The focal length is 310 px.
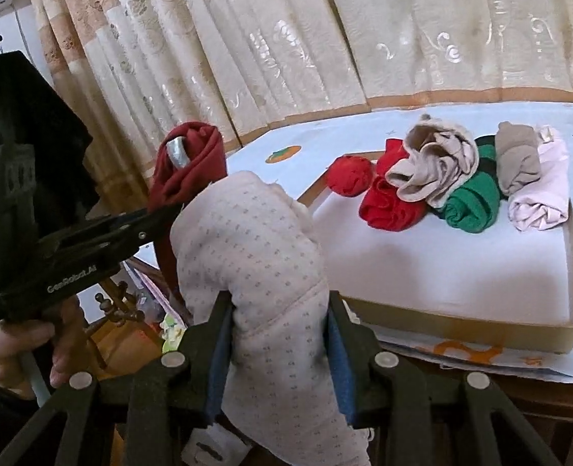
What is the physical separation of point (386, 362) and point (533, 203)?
0.778 ft

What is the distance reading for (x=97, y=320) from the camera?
1.350m

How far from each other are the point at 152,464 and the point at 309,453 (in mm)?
88

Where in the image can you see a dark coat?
[3, 124]

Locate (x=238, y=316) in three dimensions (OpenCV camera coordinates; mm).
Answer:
(-16, 29, 104)

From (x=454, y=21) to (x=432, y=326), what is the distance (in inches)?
22.68

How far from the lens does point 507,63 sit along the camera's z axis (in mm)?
429

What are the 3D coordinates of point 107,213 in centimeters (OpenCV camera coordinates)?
(-100.0, -10.0, 155.0)

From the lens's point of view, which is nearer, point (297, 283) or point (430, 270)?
point (297, 283)

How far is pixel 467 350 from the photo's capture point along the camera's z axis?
0.555 ft

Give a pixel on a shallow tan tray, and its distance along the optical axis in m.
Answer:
(477, 327), 0.164 m

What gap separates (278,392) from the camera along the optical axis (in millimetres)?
101

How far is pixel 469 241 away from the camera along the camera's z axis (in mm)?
255

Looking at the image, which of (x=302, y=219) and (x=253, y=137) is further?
(x=253, y=137)

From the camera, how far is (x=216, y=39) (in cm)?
75.1

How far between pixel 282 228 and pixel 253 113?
86.3cm

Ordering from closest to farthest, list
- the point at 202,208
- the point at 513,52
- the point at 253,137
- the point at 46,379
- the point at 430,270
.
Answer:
the point at 202,208
the point at 46,379
the point at 430,270
the point at 513,52
the point at 253,137

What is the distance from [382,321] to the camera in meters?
0.213

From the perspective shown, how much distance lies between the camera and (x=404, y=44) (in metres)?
0.534
